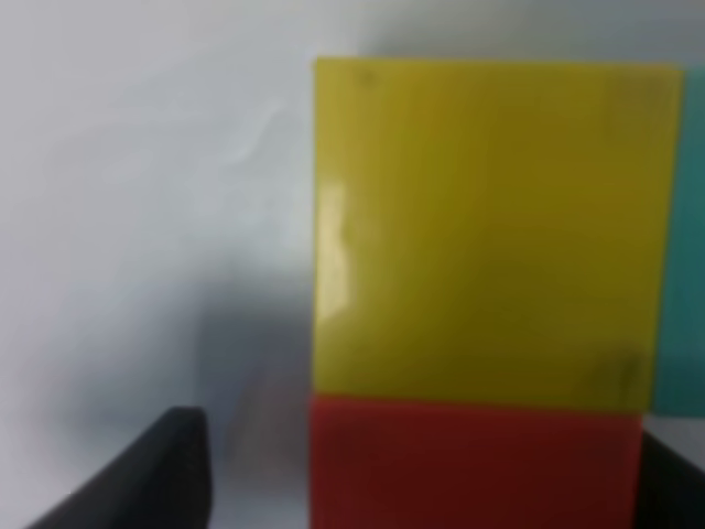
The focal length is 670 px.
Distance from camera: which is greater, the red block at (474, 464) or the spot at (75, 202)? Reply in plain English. I think the spot at (75, 202).
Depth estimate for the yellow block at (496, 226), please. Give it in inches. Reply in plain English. Looks like 2.9 inches.
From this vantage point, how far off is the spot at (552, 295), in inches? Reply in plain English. 3.0 inches from the camera.
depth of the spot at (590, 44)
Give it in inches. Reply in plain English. It's roughly 4.1 inches from the lens.
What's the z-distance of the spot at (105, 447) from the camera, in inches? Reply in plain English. Close to 4.9 inches.
